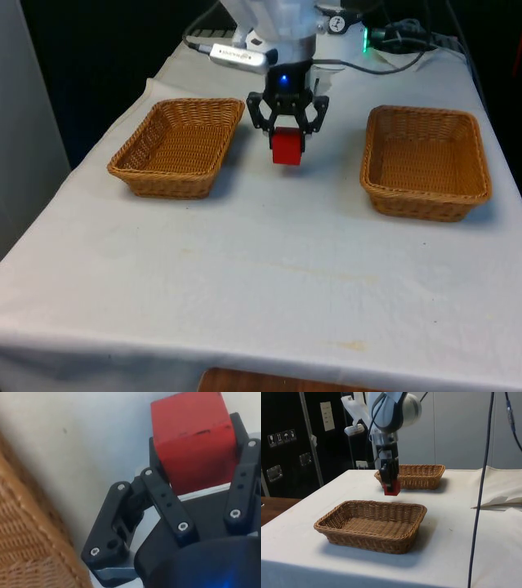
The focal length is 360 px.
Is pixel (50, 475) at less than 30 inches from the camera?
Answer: Yep
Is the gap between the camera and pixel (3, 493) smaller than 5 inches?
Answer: Nope
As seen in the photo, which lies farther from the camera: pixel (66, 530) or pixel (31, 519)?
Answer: Pixel (66, 530)
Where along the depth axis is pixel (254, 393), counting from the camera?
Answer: Around 11.3 inches
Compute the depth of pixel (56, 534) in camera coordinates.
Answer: Around 12.4 inches
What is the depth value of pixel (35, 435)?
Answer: Around 12.6 inches
